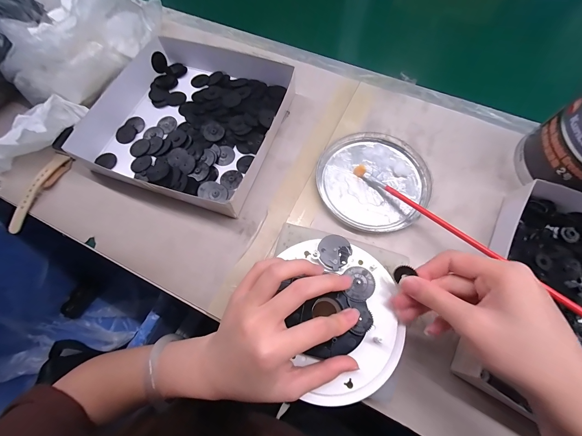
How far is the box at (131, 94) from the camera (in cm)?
32.4
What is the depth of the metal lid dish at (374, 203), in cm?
30.2
